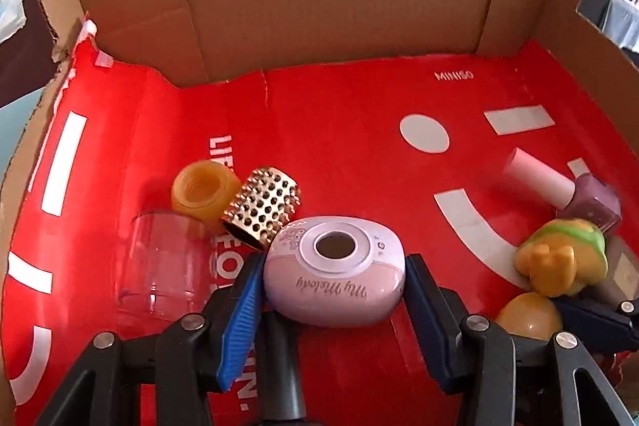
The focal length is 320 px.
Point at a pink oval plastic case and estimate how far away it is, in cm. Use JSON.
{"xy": [334, 277], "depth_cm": 9.9}
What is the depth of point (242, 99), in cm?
19.2
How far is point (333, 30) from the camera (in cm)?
19.5
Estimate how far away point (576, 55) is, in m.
0.187
